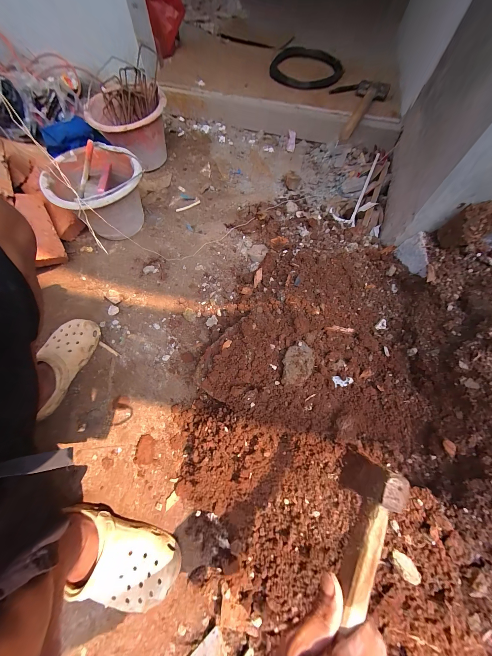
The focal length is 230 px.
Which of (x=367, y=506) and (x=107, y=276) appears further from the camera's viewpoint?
(x=107, y=276)

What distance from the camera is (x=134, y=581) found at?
0.370 metres

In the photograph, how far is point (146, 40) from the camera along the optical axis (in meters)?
0.760

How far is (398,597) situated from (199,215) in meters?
0.935

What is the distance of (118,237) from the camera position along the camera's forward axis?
2.283 ft

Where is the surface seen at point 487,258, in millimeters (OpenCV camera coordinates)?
(480, -139, 451)

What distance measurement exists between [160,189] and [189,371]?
0.655 m

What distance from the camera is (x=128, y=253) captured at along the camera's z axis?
0.702m

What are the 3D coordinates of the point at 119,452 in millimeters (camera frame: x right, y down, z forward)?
(-274, 269, 492)

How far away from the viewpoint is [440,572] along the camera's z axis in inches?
11.50

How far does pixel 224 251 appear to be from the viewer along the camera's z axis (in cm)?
69.0

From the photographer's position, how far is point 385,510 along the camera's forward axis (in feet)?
0.759

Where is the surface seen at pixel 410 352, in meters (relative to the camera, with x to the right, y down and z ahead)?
(0.335, 0.050, 0.461)

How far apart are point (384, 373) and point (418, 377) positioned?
2.26 inches

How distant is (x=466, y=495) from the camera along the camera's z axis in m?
0.329

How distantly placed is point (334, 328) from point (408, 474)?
282 mm

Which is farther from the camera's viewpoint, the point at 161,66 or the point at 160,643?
the point at 161,66

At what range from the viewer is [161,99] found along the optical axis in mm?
705

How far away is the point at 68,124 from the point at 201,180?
46.8 centimetres

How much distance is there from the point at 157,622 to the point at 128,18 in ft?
5.102

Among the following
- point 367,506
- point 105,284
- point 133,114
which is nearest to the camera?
point 367,506

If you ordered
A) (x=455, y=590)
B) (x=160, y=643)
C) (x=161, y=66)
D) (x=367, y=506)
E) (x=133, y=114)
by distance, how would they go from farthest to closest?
(x=161, y=66)
(x=133, y=114)
(x=160, y=643)
(x=455, y=590)
(x=367, y=506)

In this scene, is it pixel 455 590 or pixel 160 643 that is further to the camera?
pixel 160 643
